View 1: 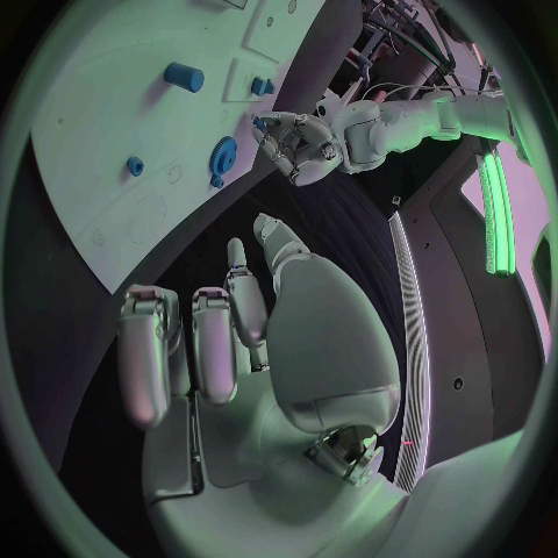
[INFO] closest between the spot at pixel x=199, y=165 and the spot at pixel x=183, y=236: the spot at pixel x=199, y=165
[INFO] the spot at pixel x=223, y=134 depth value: 20.6 cm
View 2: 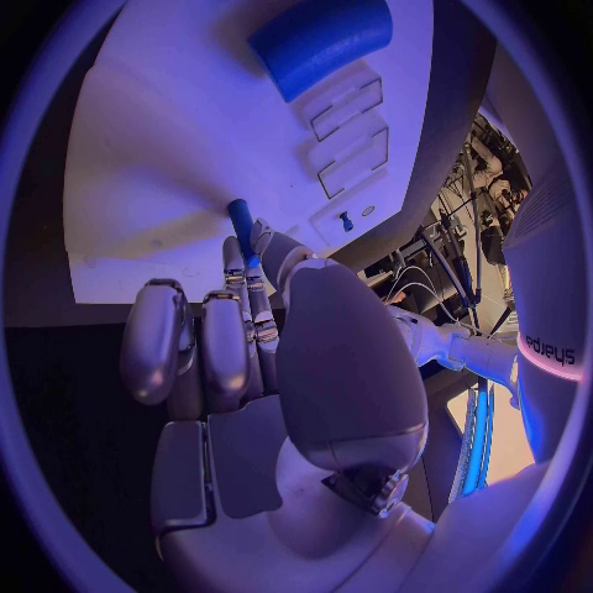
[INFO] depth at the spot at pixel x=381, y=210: 25.4 cm
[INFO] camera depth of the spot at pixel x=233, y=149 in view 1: 23.6 cm
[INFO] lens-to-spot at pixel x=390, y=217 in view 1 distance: 276.9 cm
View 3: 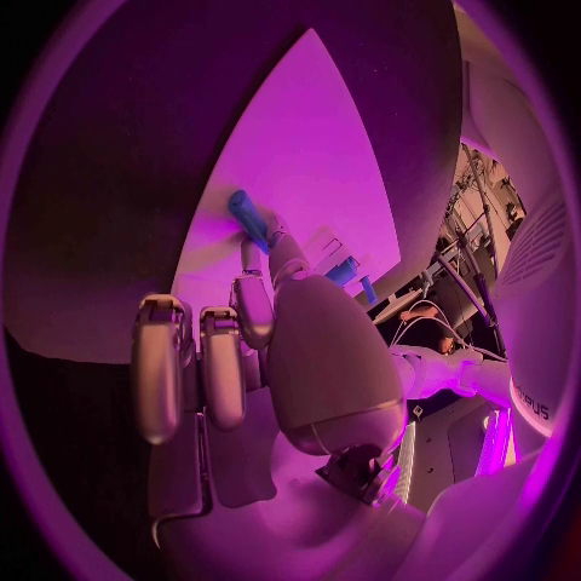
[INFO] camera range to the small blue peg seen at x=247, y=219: 10.4 cm
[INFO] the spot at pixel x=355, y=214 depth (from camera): 15.6 cm
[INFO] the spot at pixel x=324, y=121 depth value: 8.0 cm
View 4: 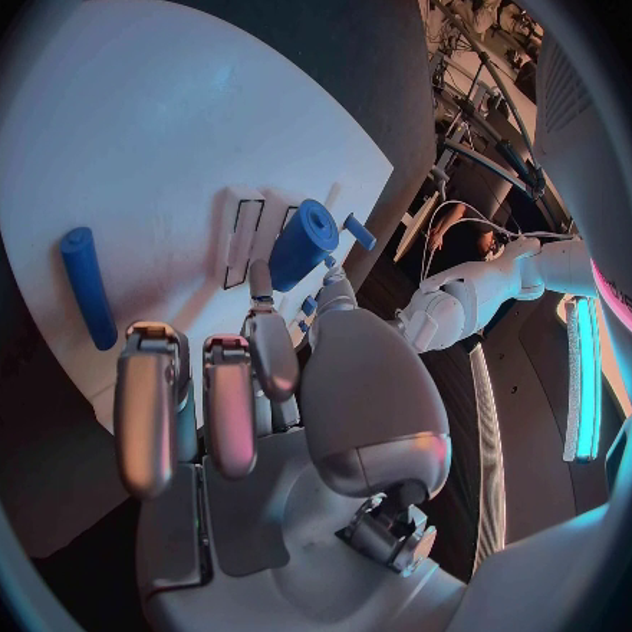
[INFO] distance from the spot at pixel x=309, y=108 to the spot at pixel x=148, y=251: 12.0 cm
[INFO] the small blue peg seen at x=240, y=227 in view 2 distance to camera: 11.9 cm
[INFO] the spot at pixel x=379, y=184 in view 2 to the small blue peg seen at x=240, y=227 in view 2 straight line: 18.7 cm
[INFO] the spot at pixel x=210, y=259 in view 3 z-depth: 13.3 cm
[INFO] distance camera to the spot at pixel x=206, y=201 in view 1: 30.7 cm
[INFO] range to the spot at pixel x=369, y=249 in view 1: 158.4 cm
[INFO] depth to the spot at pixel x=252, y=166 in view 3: 8.9 cm
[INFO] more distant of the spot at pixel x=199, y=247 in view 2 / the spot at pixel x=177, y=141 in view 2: the spot at pixel x=199, y=247 in view 2
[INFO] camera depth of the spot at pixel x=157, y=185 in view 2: 8.3 cm
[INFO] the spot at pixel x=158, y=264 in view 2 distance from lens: 14.5 cm
